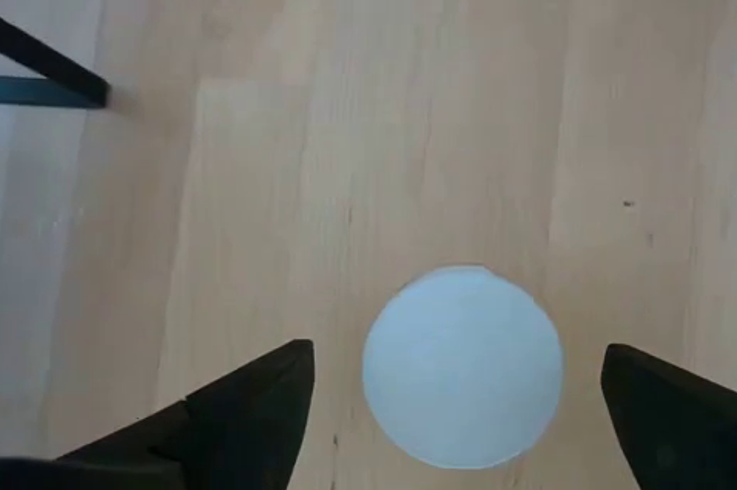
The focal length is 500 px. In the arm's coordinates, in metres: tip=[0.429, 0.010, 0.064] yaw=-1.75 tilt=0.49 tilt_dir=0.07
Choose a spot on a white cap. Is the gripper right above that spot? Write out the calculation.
White cap: at (464, 367)
Spot straight below the gripper: (460, 368)
Offset right in the picture ~ 0.001 m
Offset up in the picture ~ 0.000 m
Picture right, in the arm's axes = (cos(yaw), sin(yaw)) = (cos(-1.75), sin(-1.75)) = (-0.178, -0.984)
Picture up, in the arm's axes = (-sin(yaw), cos(yaw)) = (0.984, -0.178)
Move = offset right * picture right + offset up * picture up = 0.001 * (-0.178, -0.984) + 0.000 * (0.984, -0.178) = (0.000, -0.001) m
Goal = tip + move = (0.429, 0.010) + (0.000, -0.001) = (0.429, 0.009) m
Length of the move = sqrt(0.000**2 + (-0.001)**2) = 0.001 m
Lined up (within 0.02 m)? 0.001 < 0.02, so yes
